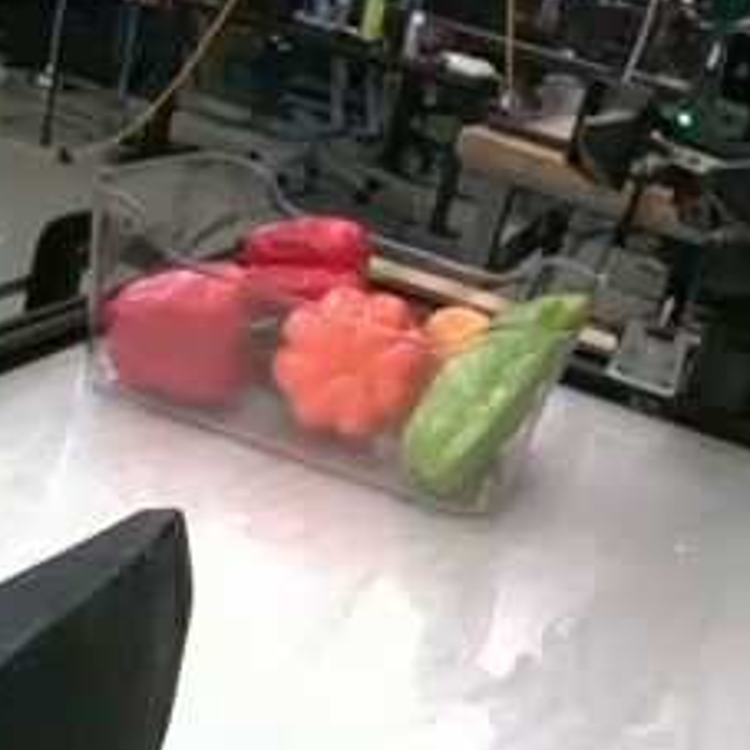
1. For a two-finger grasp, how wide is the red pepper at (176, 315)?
Just about 0.074 metres.
